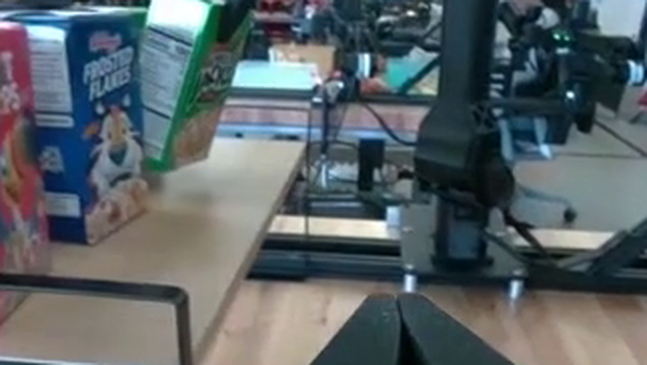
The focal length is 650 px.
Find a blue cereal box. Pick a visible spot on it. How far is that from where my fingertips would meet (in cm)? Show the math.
Where the fingertips would meet: pixel (403, 325), depth ≈ 11.0 cm
Blue cereal box: pixel (83, 39), depth ≈ 33.8 cm
Ahead = object depth − fingertip depth = 33.8 − 11.0 = 22.8 cm
Right of the fingertips ≈ -14.6 cm
Down from the fingertips ≈ -10.9 cm
Distance = √(ahead² + right² + down²) = √(22.8² + (-14.6)² + (-10.9)²) = 29.2 cm
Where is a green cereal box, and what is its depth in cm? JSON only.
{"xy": [189, 55], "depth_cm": 40.5}
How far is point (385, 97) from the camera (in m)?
1.77
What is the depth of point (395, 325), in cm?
9.1
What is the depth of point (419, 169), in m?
0.65
